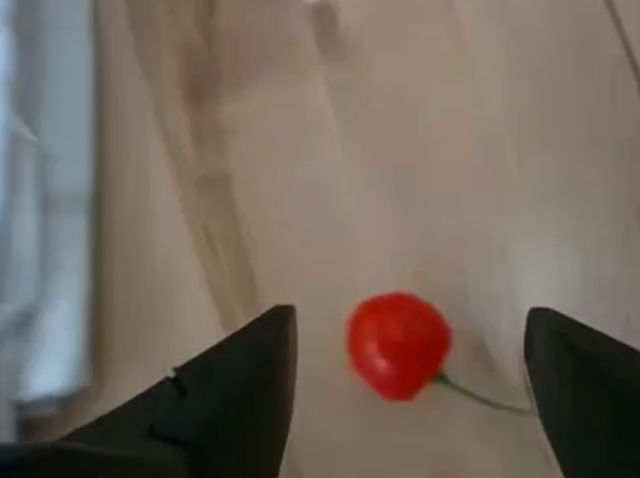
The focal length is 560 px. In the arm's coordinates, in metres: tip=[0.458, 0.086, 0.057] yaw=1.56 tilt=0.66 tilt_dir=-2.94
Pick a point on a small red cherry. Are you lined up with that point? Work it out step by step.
Small red cherry: pixel (398, 345)
Going straight down, the gripper lands at: (421, 341)
Error right in the image ~ -0.005 m
Error up in the image ~ 0.000 m
Image right, in the arm's axes = (cos(yaw), sin(yaw)) = (cos(1.56), sin(1.56)) = (0.011, 1.000)
Image up, in the arm's axes = (-sin(yaw), cos(yaw)) = (-1.000, 0.011)
Move = error right * image right + error up * image up = -0.005 * (0.011, 1.000) + 0.000 * (-1.000, 0.011) = (0.000, -0.005) m
New position = tip + move = (0.458, 0.086) + (0.000, -0.005) = (0.458, 0.081) m
Length of the move = sqrt(0.000**2 + (-0.005)**2) = 0.005 m
Lined up (within 0.02 m)? 0.005 < 0.02, so yes
